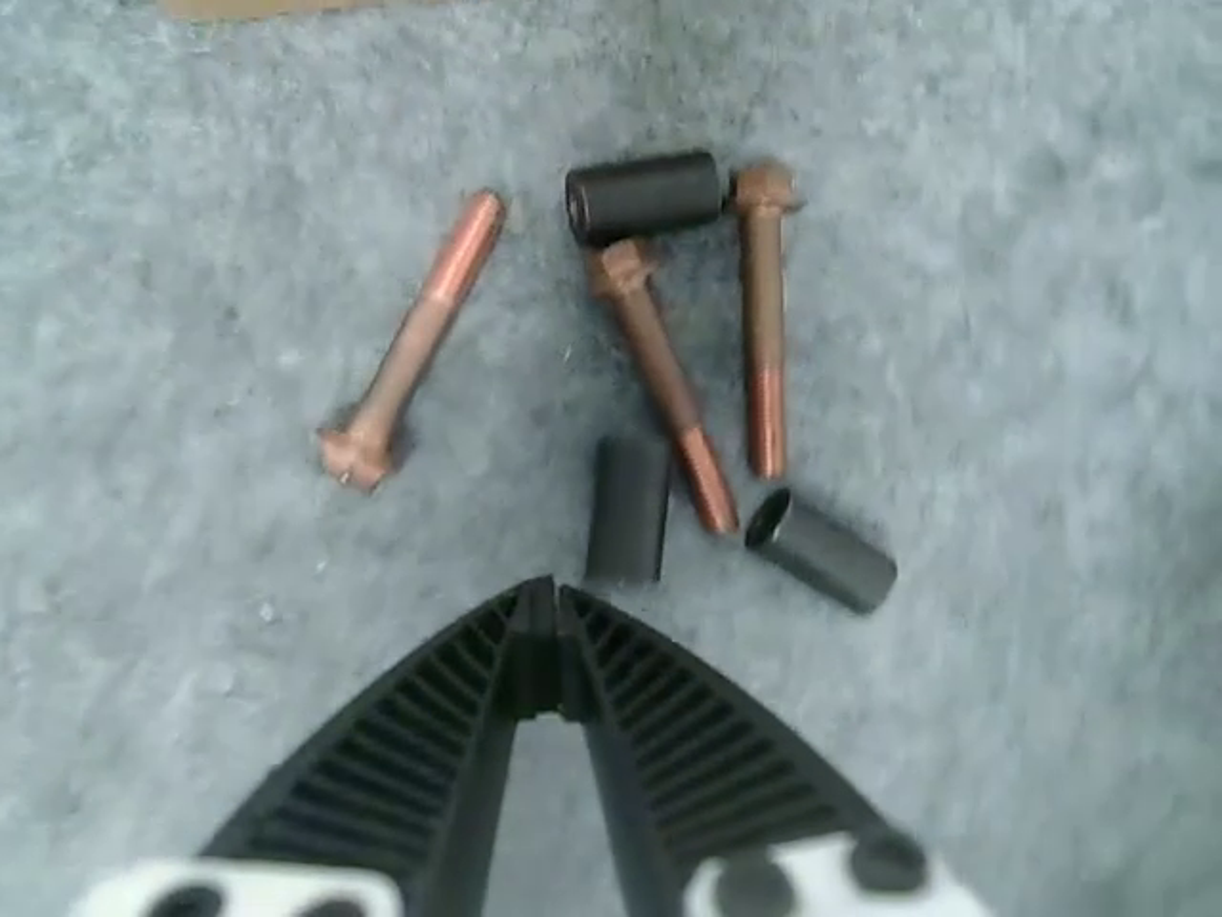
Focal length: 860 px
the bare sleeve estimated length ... 3.2 cm
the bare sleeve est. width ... 1.5 cm
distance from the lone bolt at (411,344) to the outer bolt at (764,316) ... 7.3 cm
